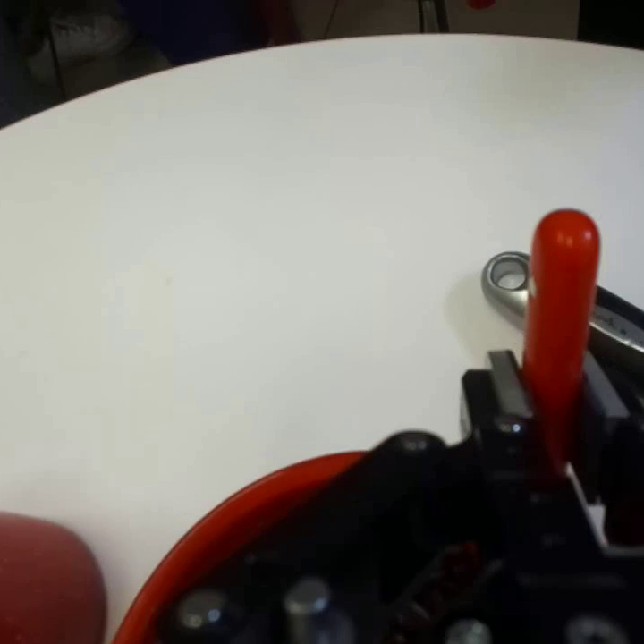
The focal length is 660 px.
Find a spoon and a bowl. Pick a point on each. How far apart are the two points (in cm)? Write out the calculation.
Spoon: at (563, 285), depth ≈ 13.8 cm
Bowl: at (264, 506), depth ≈ 18.2 cm
Offset across the image ≈ 9.4 cm
Depth offset = 18.2 − 13.8 = 4.4 cm
Straight-line distance = √(offset across the image² + depth offset²) = √(9.4² + 4.4²) = 10.4 cm
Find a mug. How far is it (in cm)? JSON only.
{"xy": [27, 564], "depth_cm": 22.2}
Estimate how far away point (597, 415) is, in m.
0.14
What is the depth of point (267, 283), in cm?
29.7
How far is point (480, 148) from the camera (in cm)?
30.1
